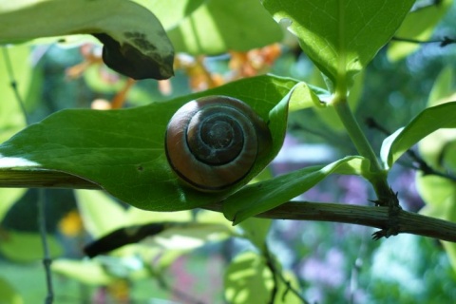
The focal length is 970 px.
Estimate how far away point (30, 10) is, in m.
0.200
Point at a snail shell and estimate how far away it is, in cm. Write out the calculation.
Pixel: (215, 142)
Edge pixels: (168, 159), (265, 123)
Size in pixels = √((265 − 168)² + (159 − 123)²) = 103 px
Physical size ≈ 2.1 cm
Distance from the camera = focal length × physical size / size in pixels = 970 × 2.1 / 103 = 19.8 cm
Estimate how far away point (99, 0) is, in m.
0.204
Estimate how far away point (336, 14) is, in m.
0.205
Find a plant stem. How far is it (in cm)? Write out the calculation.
Pixel: (363, 148)
Edge pixels: (336, 94), (388, 199)
Size in pixels = √((388 − 336)² + (199 − 94)²) = 117 px
Physical size ≈ 2.5 cm
Distance from the camera = focal length × physical size / size in pixels = 970 × 2.5 / 117 = 20.7 cm
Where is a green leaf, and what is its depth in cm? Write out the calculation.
Pixel: (286, 187)
Edge pixels: (223, 212), (368, 161)
Size in pixels = √((368 − 223)² + (212 − 161)²) = 154 px
Physical size ≈ 3.0 cm
Distance from the camera = focal length × physical size / size in pixels = 970 × 3.0 / 154 = 18.9 cm
